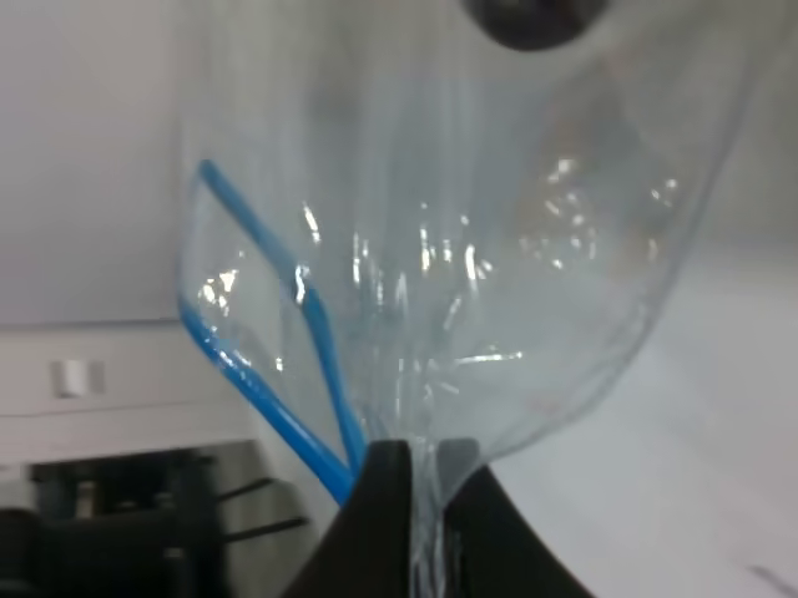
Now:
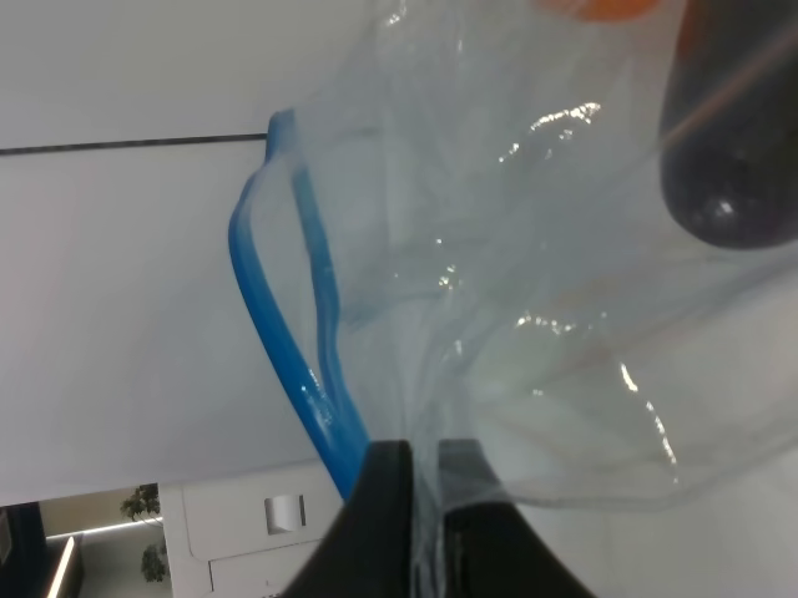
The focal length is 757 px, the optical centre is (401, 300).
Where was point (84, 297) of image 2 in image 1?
out of view
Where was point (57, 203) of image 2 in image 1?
out of view
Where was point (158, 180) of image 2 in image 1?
out of view
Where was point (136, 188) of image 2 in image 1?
out of view
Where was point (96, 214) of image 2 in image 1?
out of view
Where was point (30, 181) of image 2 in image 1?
out of view
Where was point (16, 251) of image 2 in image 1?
out of view
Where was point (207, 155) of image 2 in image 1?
out of view
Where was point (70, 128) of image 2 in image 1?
out of view
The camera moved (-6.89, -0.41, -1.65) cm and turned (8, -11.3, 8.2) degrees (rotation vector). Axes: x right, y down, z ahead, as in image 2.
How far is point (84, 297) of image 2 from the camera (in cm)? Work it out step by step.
In image 1: out of view, so can't triangulate
Estimated depth ≈ 64.7 cm
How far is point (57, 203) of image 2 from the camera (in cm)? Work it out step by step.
In image 1: out of view, so can't triangulate
Estimated depth ≈ 63.0 cm
